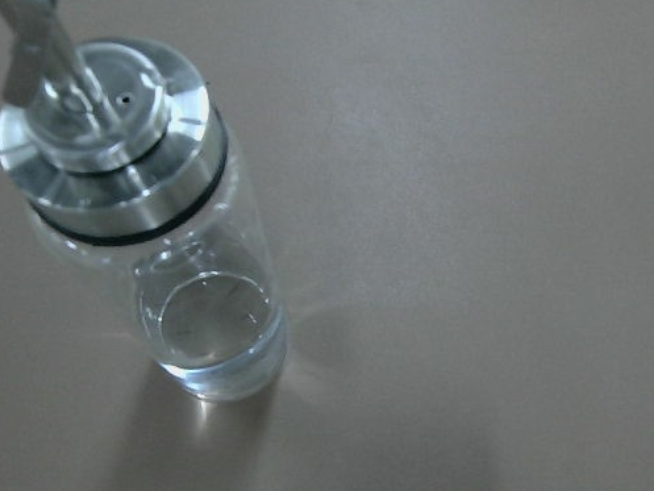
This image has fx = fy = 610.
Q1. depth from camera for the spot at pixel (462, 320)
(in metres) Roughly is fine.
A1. 0.30 m

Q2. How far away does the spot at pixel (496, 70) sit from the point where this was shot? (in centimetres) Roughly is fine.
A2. 36 cm

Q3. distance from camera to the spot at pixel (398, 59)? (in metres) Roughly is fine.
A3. 0.37 m

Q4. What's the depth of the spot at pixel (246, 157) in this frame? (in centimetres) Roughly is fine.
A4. 34 cm

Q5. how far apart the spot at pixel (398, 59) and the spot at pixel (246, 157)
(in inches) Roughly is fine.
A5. 4 in

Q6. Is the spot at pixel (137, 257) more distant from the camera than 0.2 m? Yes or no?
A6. no

